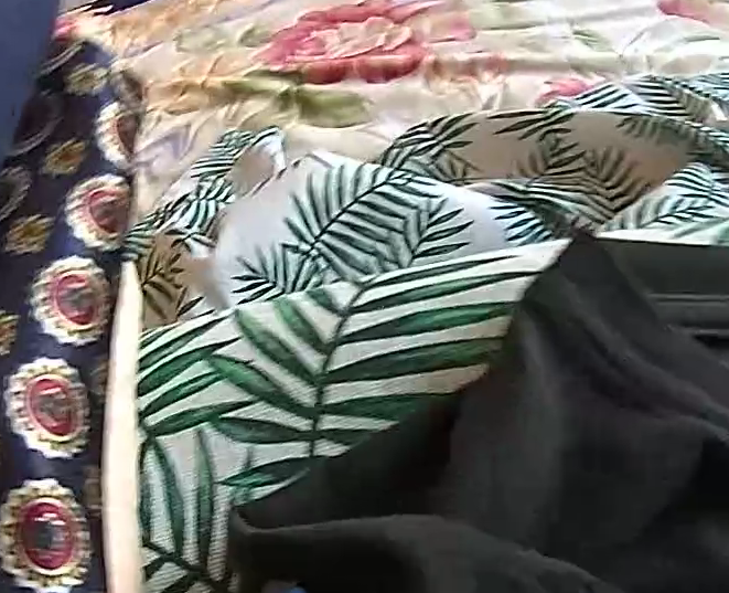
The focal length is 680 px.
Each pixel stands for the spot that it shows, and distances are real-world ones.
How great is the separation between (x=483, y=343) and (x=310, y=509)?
54 mm

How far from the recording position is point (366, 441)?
5.64 inches

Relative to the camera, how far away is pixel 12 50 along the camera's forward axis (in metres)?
0.108

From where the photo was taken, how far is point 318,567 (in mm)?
118

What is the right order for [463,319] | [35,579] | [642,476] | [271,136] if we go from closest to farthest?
[35,579], [642,476], [463,319], [271,136]

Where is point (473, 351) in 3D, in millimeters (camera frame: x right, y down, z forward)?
(25, 12, 154)

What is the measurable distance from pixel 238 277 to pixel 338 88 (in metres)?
0.342

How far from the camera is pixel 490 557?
0.352ft

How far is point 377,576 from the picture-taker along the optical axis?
0.111 metres

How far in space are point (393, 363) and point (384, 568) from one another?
0.182 ft

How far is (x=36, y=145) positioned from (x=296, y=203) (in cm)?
38.7

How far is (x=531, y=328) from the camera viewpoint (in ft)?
0.465

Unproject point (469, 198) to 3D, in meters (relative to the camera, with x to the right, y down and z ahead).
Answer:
(0.077, -0.075, 0.510)

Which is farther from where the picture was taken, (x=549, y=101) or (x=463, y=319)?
(x=549, y=101)

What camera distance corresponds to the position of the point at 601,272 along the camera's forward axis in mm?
149

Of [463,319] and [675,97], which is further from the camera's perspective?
[675,97]

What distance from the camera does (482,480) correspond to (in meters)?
0.123

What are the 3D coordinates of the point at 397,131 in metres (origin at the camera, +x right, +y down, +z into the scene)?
(0.028, -0.155, 0.631)

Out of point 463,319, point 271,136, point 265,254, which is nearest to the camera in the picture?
point 463,319

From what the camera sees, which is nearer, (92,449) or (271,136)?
(92,449)

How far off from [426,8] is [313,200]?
475mm

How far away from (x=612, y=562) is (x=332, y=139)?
0.561m

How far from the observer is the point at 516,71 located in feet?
2.316
